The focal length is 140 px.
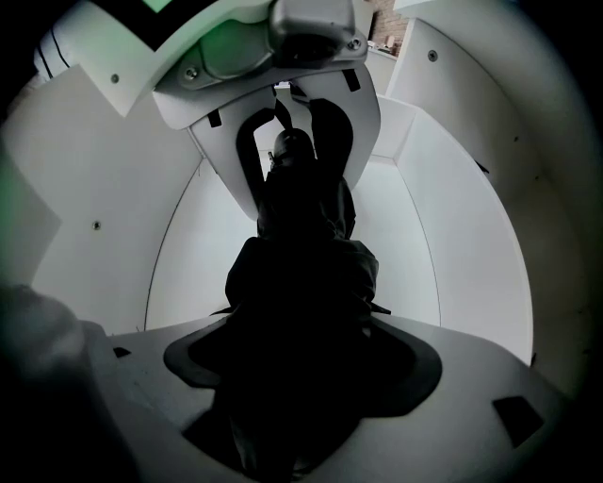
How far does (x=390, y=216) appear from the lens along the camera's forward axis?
5.43 inches

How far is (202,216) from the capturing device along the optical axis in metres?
0.145

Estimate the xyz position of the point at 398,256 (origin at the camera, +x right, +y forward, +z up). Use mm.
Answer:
(97, 123, -15)

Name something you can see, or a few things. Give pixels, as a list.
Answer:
- white open drawer (461, 217)

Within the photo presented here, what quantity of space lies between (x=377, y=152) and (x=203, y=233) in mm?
236

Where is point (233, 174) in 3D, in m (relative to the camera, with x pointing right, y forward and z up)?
(-0.045, 0.085, 0.044)

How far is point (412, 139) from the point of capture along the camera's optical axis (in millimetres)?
124

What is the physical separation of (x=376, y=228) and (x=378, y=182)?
0.066 m

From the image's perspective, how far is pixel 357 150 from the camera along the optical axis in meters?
0.083

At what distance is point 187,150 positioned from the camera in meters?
0.147

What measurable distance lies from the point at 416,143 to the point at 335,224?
149 millimetres

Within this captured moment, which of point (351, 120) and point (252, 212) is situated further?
point (252, 212)

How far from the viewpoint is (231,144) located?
0.067m

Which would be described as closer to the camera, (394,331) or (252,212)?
(394,331)

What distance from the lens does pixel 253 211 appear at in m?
0.118

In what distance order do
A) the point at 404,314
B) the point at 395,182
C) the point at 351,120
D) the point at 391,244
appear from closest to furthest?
the point at 351,120
the point at 404,314
the point at 391,244
the point at 395,182

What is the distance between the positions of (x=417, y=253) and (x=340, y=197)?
10.1cm

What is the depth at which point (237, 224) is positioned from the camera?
0.455 ft
